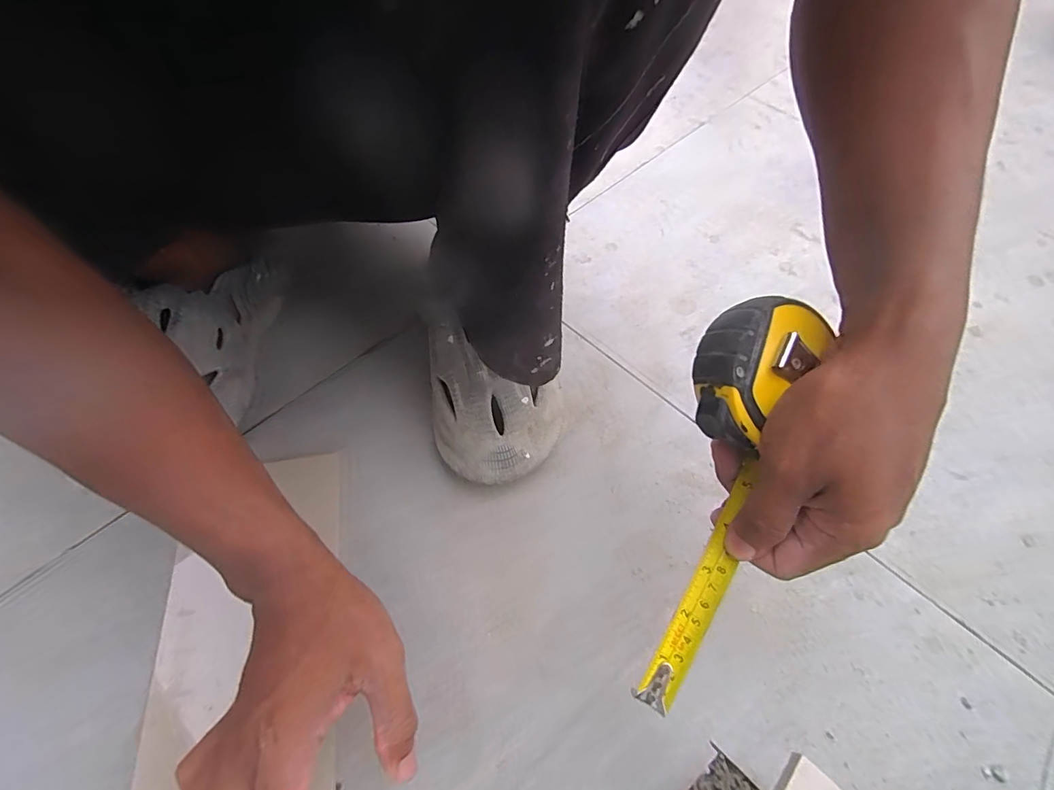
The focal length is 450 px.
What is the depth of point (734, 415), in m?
0.22
